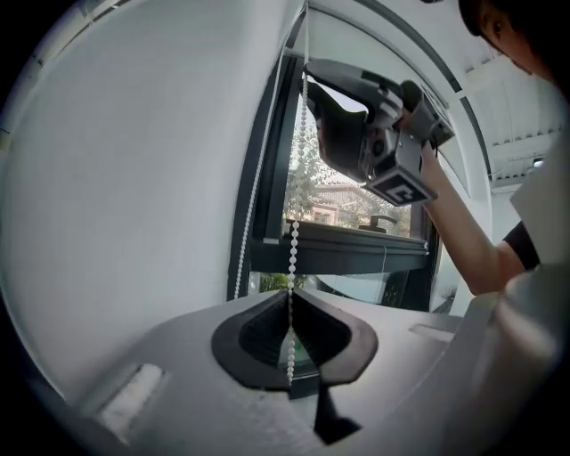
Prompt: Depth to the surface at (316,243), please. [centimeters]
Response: 28.9 centimeters.

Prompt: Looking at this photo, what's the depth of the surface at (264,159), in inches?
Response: 10.0 inches.

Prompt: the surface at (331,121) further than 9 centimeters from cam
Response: Yep.

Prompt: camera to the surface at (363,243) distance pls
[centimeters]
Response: 32.2 centimeters.

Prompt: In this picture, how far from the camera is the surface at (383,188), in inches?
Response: 4.8 inches.

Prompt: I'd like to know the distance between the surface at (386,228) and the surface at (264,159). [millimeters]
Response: 424 millimeters.

